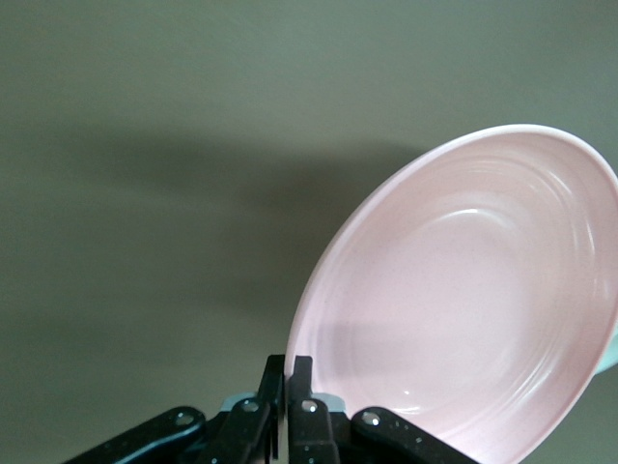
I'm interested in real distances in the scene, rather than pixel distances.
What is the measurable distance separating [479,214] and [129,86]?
0.218m

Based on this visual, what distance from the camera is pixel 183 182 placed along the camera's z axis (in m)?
0.257

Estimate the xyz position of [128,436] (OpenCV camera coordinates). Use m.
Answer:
(-0.050, 0.055, 0.102)

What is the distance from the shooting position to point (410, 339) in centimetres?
20.4

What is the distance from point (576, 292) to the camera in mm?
209

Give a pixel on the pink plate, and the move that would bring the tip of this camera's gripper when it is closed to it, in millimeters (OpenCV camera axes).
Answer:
(463, 301), offset (93, -27, 40)

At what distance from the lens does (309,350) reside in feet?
0.588

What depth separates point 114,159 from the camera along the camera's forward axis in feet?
0.798

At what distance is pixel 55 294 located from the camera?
0.878 ft

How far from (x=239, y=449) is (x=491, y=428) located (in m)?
0.187

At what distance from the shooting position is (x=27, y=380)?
0.944ft

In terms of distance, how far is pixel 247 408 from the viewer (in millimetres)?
116

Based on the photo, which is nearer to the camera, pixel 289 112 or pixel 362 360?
pixel 362 360

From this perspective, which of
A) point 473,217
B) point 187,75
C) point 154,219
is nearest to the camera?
point 473,217

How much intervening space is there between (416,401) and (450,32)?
24.1cm

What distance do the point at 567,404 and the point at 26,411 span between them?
0.388m

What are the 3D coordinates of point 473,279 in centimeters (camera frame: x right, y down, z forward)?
(8.7, 2.4, 20.2)

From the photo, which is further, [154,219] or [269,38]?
[154,219]
